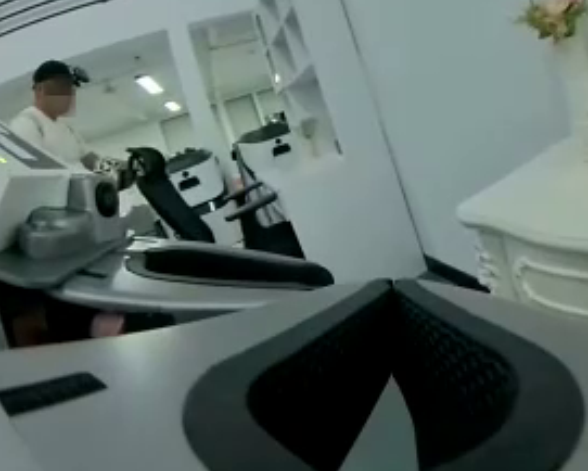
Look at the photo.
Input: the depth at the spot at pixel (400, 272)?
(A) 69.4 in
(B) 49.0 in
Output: A
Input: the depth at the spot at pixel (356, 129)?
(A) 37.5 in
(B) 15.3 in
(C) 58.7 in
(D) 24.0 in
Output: C
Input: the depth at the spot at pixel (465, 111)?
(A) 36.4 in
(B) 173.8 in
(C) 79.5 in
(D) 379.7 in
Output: A
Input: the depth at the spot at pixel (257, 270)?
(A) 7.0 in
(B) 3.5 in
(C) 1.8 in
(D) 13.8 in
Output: A
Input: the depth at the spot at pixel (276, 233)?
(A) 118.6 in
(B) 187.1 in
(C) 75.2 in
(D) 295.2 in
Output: C
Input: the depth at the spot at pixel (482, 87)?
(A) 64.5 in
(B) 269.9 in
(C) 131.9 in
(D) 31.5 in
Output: D
